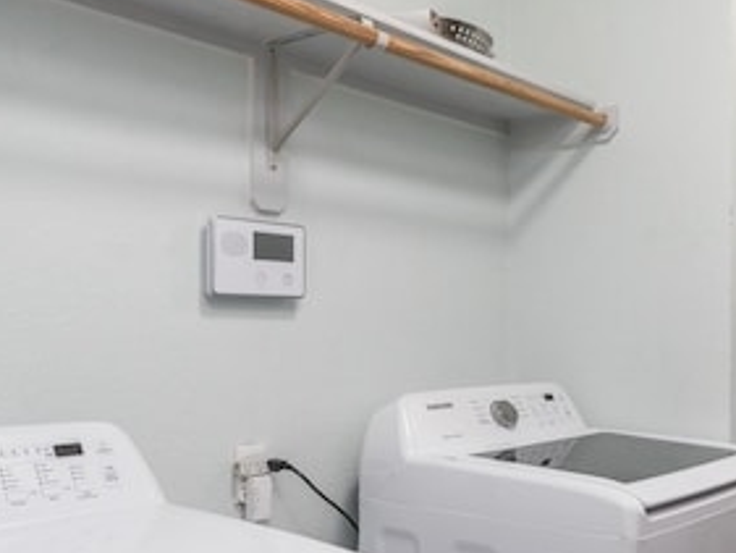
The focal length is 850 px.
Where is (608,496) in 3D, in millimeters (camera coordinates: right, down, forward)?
(389, 358, 1322)

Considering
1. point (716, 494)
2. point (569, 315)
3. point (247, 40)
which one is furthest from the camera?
point (569, 315)

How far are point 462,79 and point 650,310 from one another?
0.75 metres

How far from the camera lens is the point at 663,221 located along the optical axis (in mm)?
2048

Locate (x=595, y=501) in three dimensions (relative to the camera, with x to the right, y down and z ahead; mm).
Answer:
(369, 368, 1331)

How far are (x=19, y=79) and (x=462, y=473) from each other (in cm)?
97

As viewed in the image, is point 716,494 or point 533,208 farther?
point 533,208

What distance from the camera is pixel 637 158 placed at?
2.11 metres

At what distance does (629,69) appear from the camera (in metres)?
2.15

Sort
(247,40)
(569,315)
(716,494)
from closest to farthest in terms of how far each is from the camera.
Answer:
(716,494)
(247,40)
(569,315)

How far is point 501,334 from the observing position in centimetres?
233

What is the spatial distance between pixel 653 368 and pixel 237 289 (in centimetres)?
103

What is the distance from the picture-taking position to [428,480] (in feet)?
5.35

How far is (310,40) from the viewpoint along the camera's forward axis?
1.69 metres

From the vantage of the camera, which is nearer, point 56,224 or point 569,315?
point 56,224

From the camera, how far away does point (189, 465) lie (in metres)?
1.64

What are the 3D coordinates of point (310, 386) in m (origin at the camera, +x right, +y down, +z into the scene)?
(-0.11, 0.23, 1.83)

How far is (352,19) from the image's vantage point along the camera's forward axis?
1578mm

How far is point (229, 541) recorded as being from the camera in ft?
3.64

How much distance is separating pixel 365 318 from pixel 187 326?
1.42 ft

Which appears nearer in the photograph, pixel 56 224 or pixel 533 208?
pixel 56 224

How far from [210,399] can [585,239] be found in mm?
1050

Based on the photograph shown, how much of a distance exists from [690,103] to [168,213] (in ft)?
4.05
